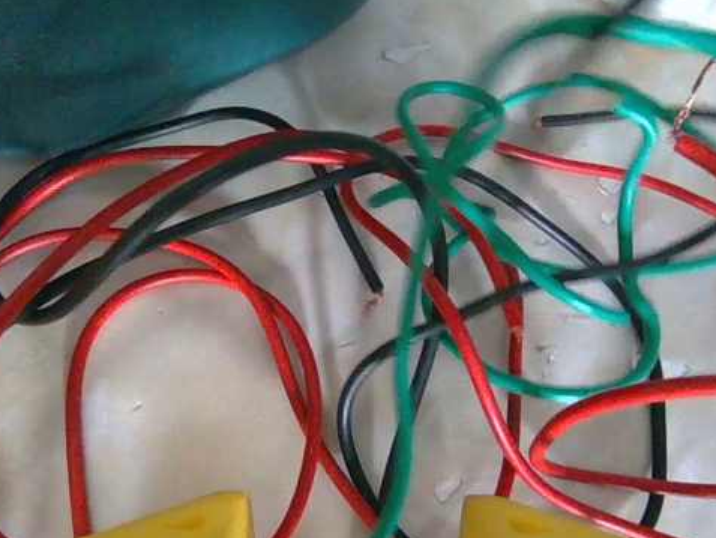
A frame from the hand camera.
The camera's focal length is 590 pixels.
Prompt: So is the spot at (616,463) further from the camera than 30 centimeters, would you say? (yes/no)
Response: no

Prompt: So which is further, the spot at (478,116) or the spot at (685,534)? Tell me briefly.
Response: The spot at (478,116) lies farther out.

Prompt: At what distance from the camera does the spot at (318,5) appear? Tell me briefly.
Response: 15.4 centimeters.

